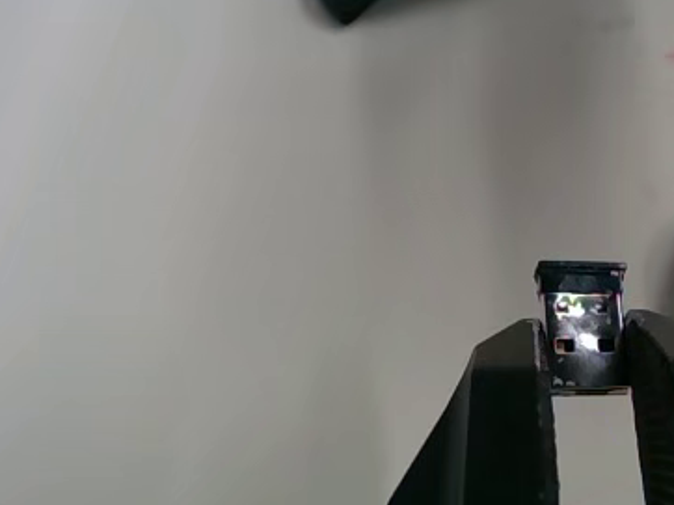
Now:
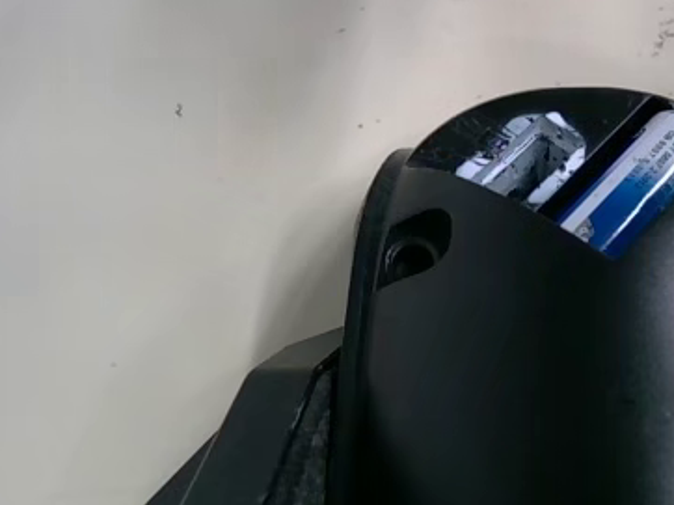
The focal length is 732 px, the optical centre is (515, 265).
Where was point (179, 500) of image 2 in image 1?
on the gripper
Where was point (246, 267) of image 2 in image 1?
hidden
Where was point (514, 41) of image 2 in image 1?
out of view
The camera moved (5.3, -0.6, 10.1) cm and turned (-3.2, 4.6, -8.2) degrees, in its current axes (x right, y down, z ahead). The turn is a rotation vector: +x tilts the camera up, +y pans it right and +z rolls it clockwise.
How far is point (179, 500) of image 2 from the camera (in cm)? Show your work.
Match in image 1: it moves with the camera, so can't triangulate
Estimated depth ≈ 6.3 cm
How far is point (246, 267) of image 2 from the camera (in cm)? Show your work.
Match in image 1: hidden, so can't triangulate
Estimated depth ≈ 11.7 cm
